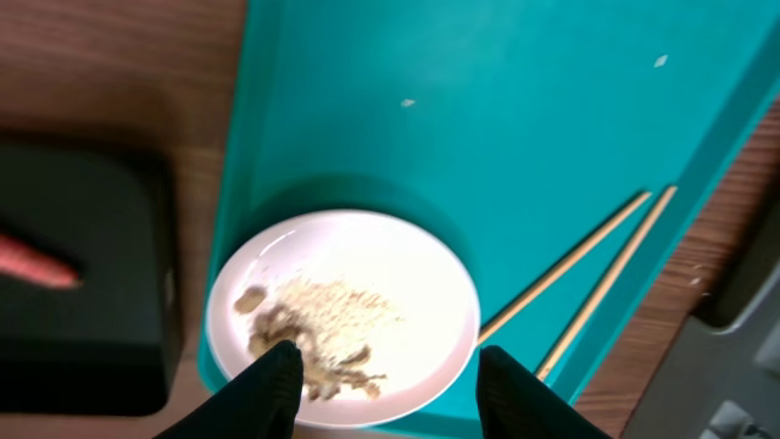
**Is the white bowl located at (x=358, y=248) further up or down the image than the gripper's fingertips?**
Up

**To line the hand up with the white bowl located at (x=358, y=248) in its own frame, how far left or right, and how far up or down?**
Left 2.1cm, down 6.0cm

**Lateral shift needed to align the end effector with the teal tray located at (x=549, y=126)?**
Right 9.9cm

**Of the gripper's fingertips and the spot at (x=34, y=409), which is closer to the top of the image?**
The gripper's fingertips

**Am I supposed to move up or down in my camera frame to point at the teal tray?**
Up

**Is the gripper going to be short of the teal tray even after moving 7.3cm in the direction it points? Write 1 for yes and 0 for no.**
1

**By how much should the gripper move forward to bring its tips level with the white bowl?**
15.7cm

